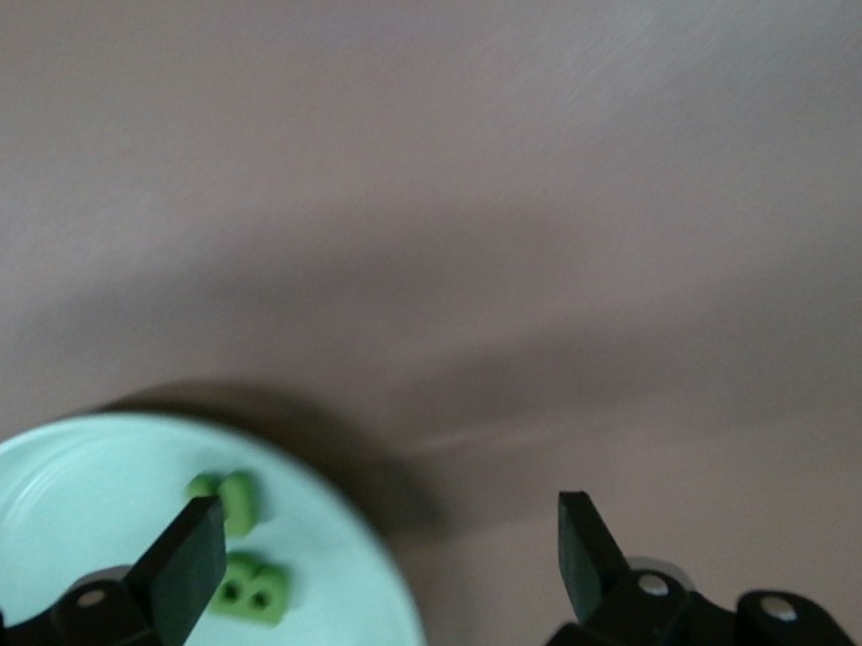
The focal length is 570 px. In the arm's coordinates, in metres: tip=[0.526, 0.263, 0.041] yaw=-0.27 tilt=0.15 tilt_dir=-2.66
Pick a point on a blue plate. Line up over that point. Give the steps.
Blue plate: pixel (62, 505)
Spot straight below the gripper: (413, 430)
Error right in the picture ≈ -0.139 m
Error up in the picture ≈ -0.033 m
Picture right, in the arm's axes = (cos(yaw), sin(yaw)) = (cos(-0.27), sin(-0.27)) = (0.964, -0.267)
Picture up, in the arm's axes = (-sin(yaw), cos(yaw)) = (0.267, 0.964)
Move = error right × picture right + error up × picture up = -0.139 × (0.964, -0.267) + (-0.033) × (0.267, 0.964) = (-0.143, 0.005) m
New position = tip + move = (0.526, 0.263) + (-0.143, 0.005) = (0.383, 0.268) m
Distance to move = √((-0.143)² + 0.005²) = 0.143 m
Lined up before moving (within 0.02 m)? 0.143 ≥ 0.02, so no
